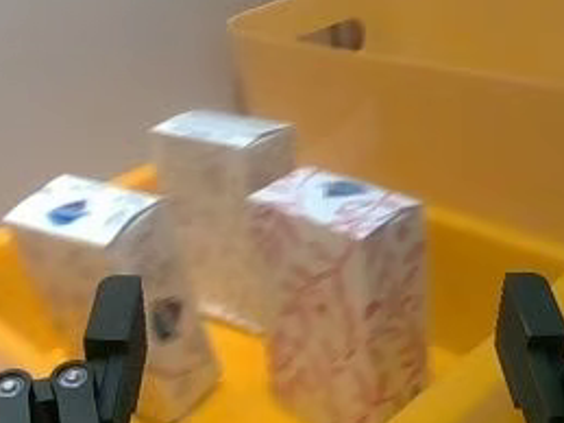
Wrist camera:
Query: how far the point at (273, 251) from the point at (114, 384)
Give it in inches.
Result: The distance is about 6.8 inches.
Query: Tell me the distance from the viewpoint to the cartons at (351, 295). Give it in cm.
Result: Approximately 31.2 centimeters.
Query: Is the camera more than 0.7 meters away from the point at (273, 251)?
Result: no
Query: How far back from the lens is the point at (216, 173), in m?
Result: The point at (216, 173) sits about 0.399 meters away.
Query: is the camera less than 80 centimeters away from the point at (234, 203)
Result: yes
